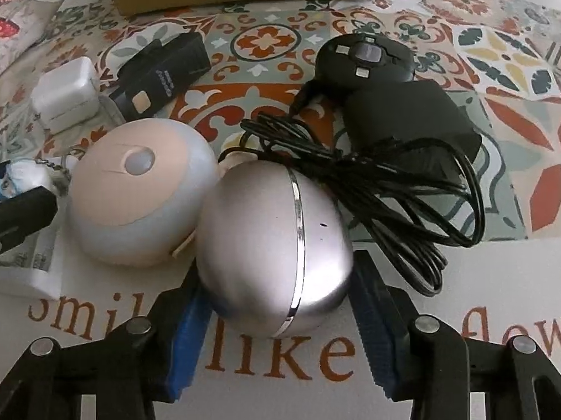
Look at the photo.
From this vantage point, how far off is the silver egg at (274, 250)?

94 mm.

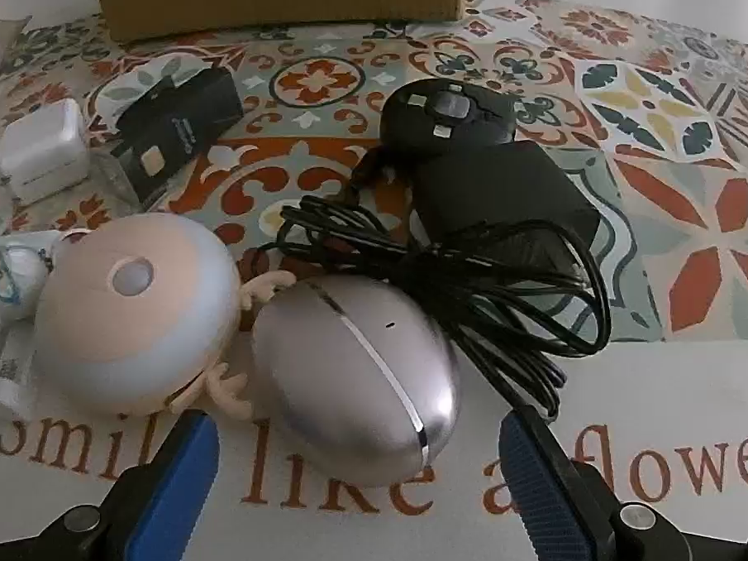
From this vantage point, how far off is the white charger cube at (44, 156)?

194 mm.

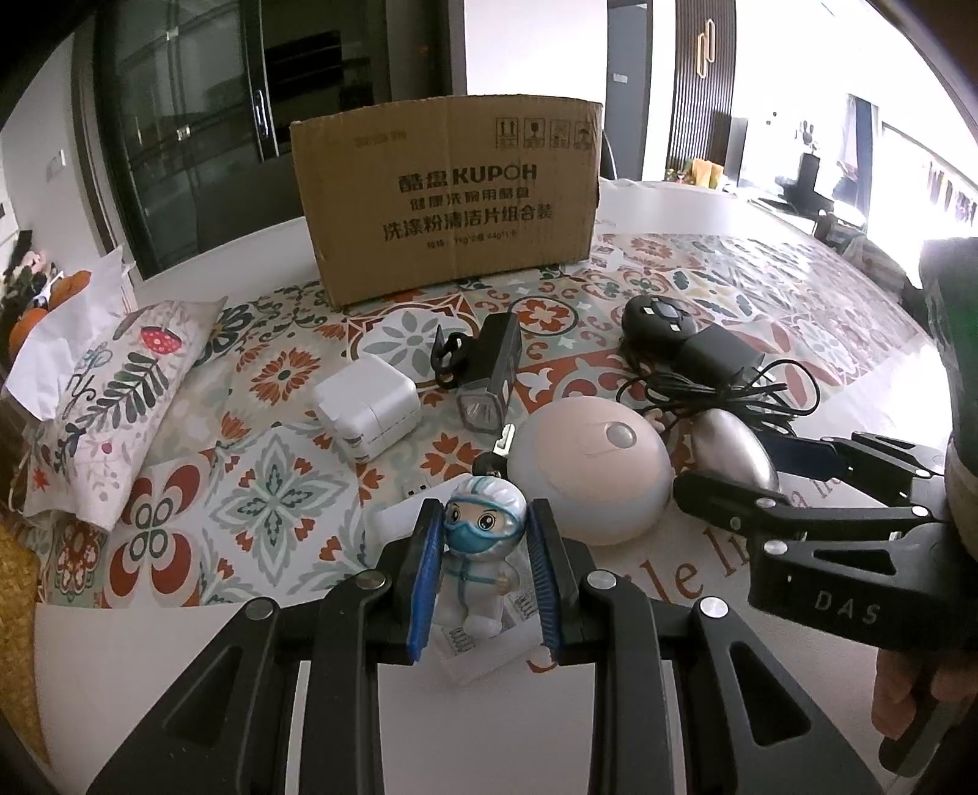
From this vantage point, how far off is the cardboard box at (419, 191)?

225 mm.

